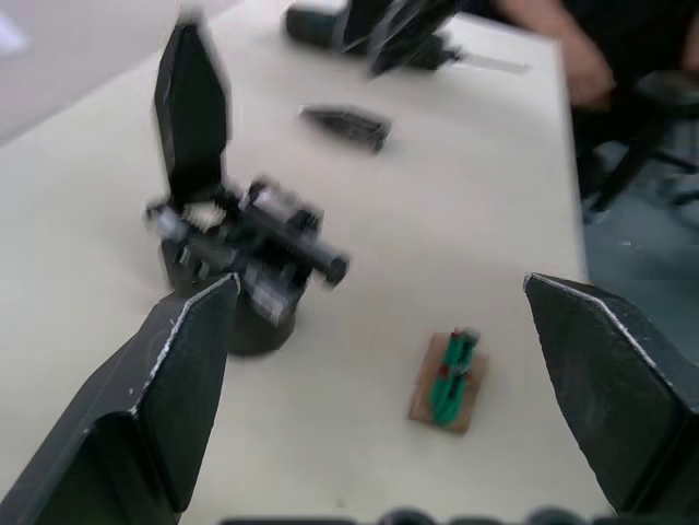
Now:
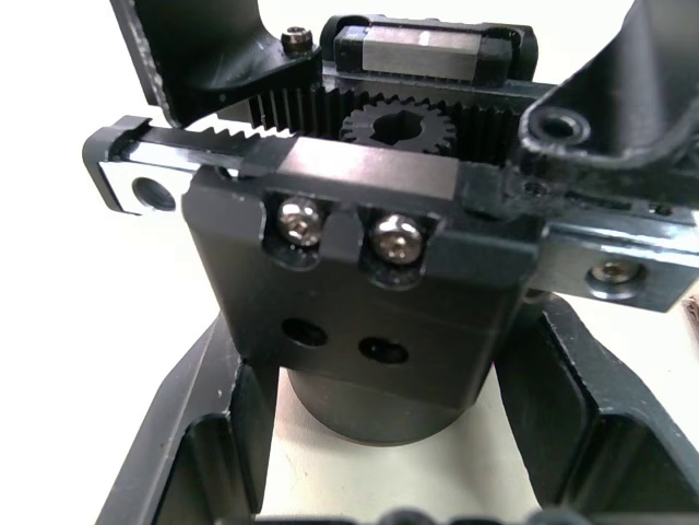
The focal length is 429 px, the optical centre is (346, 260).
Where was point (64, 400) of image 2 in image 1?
[113, 339]
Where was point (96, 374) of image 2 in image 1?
[127, 330]
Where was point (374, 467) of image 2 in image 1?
[236, 388]
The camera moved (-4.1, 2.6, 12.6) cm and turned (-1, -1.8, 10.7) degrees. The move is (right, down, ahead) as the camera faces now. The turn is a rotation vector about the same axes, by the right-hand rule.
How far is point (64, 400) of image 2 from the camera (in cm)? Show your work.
Same point in image 1: (113, 339)
Lens distortion: small
Without the rotation = (113, 339) rotated by (1, 1.8, -10.7) degrees = (148, 370)
Shift in x = 148 − 64 = 84 px
Pixels from centre = 148 − 346 = -198 px
Depth = (focal length × move right − pixels from centre × move ahead) / shift = (429 × (-4.1) − (-198) × 12.6) / 84 = (-1758.9 − (-2494.8)) / 84 = 735.9 / 84 = 8.8 cm
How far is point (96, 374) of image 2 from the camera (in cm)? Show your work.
Same point in image 1: (127, 330)
Lens distortion: small
Without the rotation = (127, 330) rotated by (1, 1.8, -10.7) degrees = (160, 359)
Shift in x = 160 − 96 = 64 px
Pixels from centre = 160 − 346 = -186 px
Depth = (focal length × move right − pixels from centre × move ahead) / shift = (429 × (-4.1) − (-186) × 12.6) / 64 = (-1758.9 − (-2343.6)) / 64 = 584.7 / 64 = 9.1 cm
